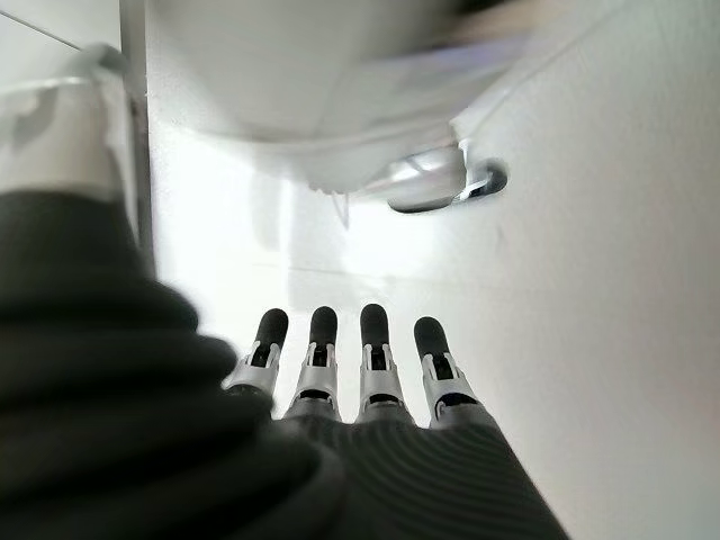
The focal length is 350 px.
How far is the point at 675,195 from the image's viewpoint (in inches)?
25.33

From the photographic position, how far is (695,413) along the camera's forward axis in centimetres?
66.0

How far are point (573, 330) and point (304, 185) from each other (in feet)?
1.912

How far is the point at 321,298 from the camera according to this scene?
641mm

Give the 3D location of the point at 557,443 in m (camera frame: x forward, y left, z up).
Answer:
(0.724, -0.440, -0.383)

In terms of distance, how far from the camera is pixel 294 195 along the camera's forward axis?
62.7 centimetres

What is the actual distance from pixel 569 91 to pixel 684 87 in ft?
0.606

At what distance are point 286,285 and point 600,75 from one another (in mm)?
693

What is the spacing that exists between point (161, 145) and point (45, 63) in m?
0.238

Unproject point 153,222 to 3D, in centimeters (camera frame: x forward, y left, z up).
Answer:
(65.7, 33.5, 5.4)

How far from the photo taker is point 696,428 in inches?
26.02

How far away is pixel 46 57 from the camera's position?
0.399m

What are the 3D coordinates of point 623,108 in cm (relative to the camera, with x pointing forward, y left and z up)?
(65.2, -51.6, 25.7)

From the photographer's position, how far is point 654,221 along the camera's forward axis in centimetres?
65.4

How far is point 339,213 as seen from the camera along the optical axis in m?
0.625

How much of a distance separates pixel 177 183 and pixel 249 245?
0.555 ft

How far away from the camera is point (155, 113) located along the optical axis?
630 millimetres

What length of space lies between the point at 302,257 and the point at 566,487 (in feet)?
2.313
